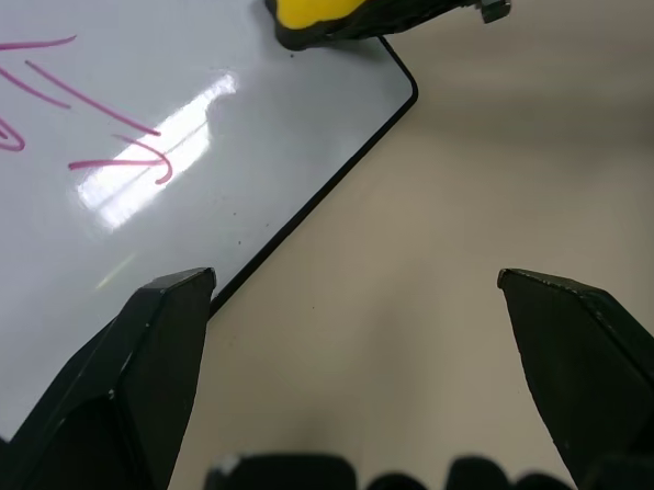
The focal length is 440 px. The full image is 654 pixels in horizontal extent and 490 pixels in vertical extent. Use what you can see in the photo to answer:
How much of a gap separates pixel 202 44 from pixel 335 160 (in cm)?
8.4

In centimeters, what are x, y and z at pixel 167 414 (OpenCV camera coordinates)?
(-2.7, 2.8, 7.1)

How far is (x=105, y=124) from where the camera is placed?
0.168 meters

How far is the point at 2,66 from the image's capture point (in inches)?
5.99

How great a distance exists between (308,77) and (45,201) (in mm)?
138

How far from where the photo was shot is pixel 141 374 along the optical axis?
0.208ft

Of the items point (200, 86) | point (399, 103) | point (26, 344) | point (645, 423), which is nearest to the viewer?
point (645, 423)

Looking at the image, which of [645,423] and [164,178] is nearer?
[645,423]

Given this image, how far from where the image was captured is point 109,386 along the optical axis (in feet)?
0.190

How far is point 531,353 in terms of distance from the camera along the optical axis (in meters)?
0.089

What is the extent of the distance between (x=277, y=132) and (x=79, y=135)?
0.086 meters

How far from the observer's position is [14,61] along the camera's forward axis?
0.507 ft

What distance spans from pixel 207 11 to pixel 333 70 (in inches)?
2.74

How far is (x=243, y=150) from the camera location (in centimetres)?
19.8

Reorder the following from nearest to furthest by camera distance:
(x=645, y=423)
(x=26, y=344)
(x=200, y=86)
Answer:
(x=645, y=423) < (x=26, y=344) < (x=200, y=86)

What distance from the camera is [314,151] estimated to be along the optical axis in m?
0.219

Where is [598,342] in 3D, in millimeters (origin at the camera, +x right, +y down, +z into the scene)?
(43, 16, 69)

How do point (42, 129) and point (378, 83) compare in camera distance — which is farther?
point (378, 83)

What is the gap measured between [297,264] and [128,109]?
0.096 metres

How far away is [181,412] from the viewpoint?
0.078 m

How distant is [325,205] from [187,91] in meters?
0.082

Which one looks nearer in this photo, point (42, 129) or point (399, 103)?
point (42, 129)

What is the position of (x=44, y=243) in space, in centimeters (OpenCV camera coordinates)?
(-9.9, 0.0, 14.9)
